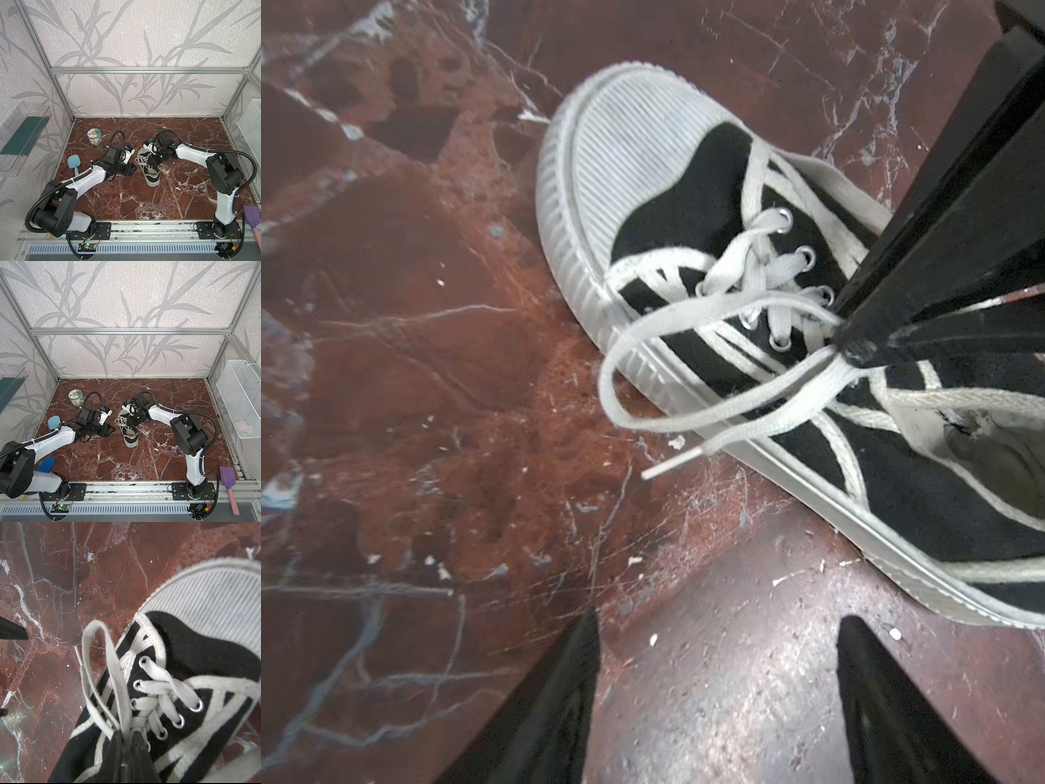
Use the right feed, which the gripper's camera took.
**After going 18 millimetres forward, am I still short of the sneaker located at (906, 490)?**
Yes

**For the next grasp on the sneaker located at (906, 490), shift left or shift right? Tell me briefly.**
Confirmed: right.

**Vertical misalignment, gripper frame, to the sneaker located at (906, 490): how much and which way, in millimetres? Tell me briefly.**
Shift 4 millimetres up to line up.

